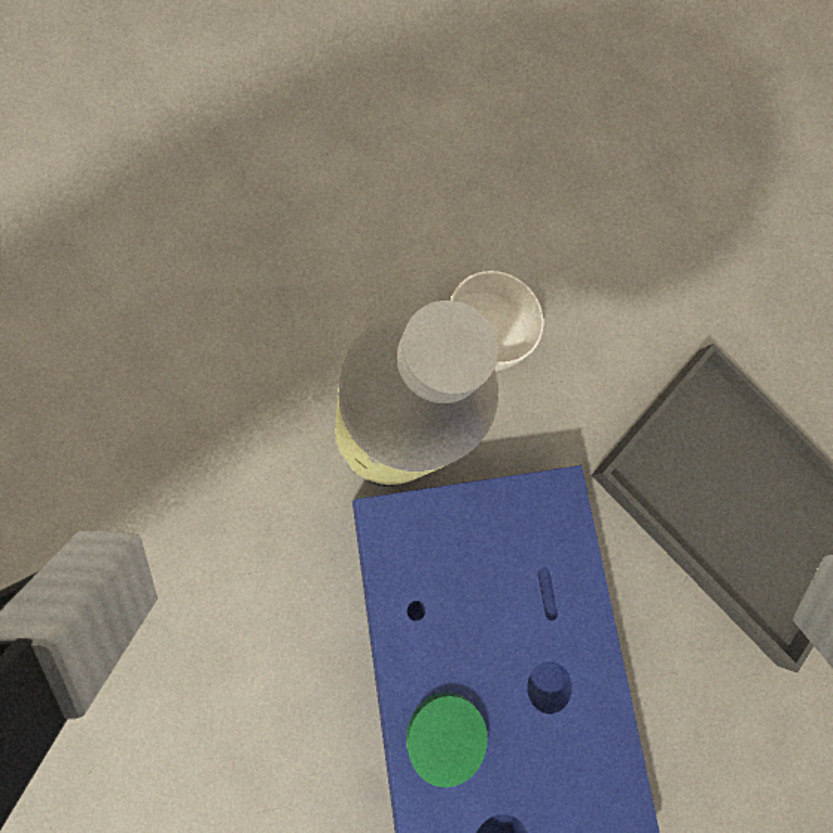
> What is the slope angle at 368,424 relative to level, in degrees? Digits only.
59
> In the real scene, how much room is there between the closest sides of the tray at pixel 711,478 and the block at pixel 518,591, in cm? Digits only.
2.6
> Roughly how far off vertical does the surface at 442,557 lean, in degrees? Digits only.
90
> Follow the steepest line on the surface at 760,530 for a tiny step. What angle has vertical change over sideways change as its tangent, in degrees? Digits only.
0
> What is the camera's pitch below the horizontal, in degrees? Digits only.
74
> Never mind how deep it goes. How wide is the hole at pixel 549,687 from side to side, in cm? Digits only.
2.5
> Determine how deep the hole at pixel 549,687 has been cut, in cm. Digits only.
1.1
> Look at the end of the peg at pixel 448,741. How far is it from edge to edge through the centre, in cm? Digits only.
3.9
